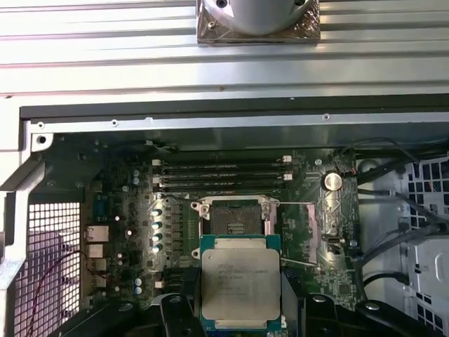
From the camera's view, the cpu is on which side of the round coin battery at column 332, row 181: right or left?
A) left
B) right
A
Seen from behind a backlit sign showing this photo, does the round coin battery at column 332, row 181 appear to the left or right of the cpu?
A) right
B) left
B
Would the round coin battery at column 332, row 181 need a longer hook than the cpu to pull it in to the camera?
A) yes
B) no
A
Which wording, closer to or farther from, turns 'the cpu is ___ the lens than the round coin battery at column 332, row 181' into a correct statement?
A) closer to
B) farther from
A
